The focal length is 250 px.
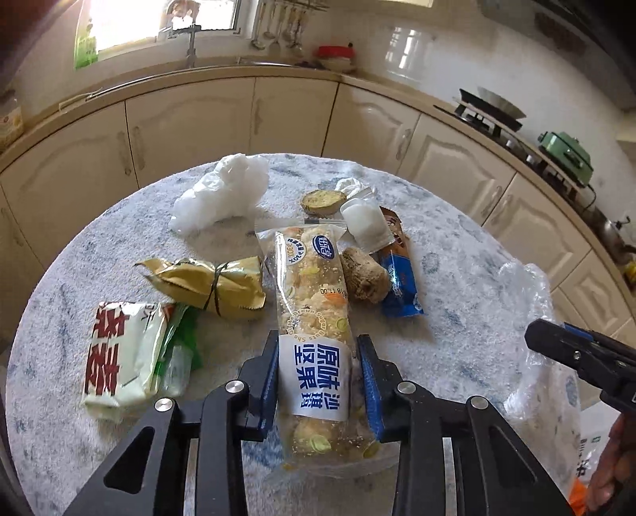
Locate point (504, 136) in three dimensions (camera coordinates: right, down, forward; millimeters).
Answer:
(693, -552, 658)

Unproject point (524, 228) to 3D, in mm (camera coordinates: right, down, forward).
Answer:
(701, -182, 660)

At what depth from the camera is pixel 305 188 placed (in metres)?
0.258

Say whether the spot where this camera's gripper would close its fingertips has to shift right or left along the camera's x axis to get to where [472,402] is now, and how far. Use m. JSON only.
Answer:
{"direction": "right", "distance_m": 0.050}

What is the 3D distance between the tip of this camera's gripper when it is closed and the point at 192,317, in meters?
0.080

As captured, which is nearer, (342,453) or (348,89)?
(342,453)

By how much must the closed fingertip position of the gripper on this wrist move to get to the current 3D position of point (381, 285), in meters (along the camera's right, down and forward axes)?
(0.039, -0.032, 0.031)

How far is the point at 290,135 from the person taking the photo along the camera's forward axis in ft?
2.910

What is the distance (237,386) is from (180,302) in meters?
0.076

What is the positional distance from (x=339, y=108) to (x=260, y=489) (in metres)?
1.180

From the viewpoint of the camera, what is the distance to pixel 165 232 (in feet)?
0.599

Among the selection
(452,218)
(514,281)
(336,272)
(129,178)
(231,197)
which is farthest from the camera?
(129,178)

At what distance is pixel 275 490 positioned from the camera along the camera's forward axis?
0.093 metres

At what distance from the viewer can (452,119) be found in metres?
0.644

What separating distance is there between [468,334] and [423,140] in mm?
845

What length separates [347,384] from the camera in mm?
95

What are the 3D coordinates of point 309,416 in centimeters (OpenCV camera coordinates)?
(-0.5, 5.1, 8.6)

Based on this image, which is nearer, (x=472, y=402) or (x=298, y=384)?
(x=472, y=402)

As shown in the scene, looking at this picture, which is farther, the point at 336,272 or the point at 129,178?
the point at 129,178

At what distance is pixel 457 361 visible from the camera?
0.160m

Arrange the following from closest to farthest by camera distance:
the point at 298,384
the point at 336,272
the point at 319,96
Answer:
the point at 298,384
the point at 336,272
the point at 319,96

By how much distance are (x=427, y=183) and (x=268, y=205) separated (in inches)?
32.46

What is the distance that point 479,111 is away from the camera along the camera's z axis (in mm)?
638

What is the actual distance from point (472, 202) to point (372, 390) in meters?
0.915

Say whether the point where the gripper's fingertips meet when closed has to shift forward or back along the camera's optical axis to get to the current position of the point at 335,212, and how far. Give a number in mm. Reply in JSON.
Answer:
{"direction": "forward", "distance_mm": 82}

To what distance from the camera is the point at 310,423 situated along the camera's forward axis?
8.5cm

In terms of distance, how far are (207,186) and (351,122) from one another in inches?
37.90
